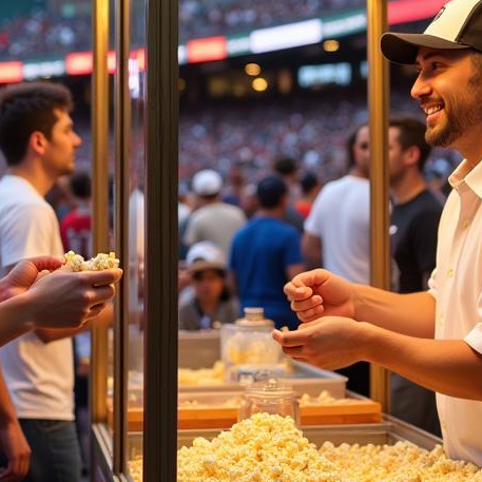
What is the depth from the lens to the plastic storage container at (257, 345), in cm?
391.6
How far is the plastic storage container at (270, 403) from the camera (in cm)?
279.4
